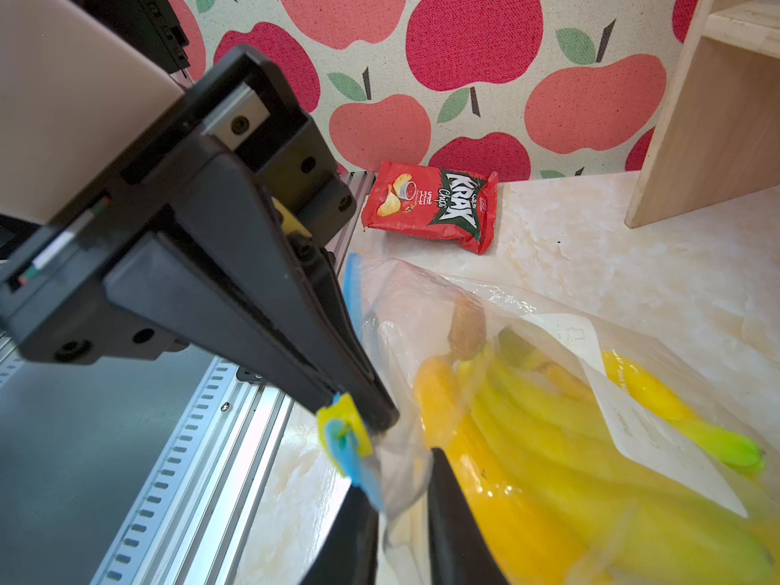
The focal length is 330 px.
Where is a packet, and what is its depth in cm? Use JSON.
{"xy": [424, 202], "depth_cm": 48.8}
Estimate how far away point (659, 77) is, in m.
0.463
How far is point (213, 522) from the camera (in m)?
0.303
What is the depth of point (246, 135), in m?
0.098
